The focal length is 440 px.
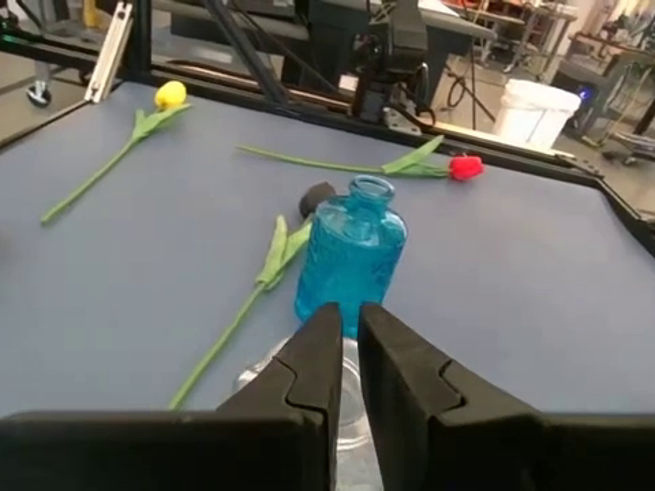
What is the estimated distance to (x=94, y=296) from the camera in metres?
0.30

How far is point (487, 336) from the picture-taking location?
359mm

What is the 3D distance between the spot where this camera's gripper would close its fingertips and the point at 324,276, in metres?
0.20

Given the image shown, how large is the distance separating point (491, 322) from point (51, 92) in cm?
316.0

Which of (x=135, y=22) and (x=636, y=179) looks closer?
(x=135, y=22)

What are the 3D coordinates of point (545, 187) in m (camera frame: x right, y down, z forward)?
(0.314, -0.084, 0.654)

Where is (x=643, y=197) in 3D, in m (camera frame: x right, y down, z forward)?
(2.432, -0.373, 3.502)

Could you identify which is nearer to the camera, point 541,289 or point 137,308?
point 137,308

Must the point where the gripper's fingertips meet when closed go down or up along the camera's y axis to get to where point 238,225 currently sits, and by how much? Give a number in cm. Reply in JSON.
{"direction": "up", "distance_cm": 3.7}

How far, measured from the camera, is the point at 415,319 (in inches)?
13.95

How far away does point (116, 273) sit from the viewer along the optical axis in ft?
1.05

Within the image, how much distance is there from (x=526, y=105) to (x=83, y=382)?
317.5cm

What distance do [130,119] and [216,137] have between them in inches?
4.31

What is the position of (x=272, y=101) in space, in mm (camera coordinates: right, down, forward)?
(-85, -218, 668)

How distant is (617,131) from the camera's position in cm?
441.0

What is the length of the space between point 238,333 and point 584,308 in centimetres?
32.5

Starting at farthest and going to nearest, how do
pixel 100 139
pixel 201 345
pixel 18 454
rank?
pixel 100 139, pixel 201 345, pixel 18 454

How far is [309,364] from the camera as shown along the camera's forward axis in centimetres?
7.2

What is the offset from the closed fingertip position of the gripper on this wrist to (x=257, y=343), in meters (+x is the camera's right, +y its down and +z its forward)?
(-0.053, 0.047, 0.188)

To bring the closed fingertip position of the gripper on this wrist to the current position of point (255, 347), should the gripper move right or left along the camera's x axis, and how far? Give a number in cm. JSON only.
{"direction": "left", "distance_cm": 5.4}

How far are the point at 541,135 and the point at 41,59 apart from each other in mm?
3037

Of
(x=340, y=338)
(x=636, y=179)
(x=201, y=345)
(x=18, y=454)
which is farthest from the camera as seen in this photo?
(x=636, y=179)

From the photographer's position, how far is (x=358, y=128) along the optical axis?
2.210ft

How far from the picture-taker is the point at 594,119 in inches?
175.37

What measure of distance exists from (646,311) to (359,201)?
344 millimetres

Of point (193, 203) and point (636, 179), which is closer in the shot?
point (193, 203)

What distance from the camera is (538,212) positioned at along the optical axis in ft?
1.90
